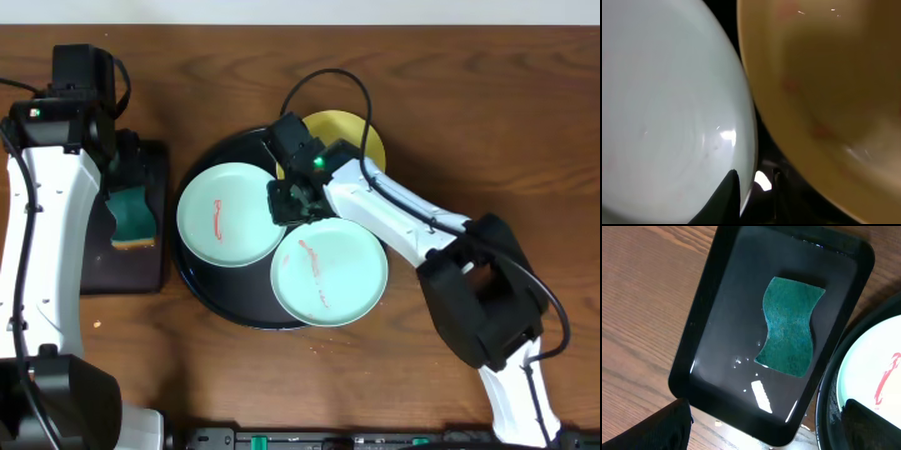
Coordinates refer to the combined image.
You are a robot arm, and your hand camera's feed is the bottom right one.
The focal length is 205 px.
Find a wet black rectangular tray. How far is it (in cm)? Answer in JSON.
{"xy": [721, 337], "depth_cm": 30.2}
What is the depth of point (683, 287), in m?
0.31
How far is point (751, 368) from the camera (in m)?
0.30
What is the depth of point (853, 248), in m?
0.24
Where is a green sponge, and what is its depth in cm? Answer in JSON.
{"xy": [791, 326], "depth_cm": 25.4}
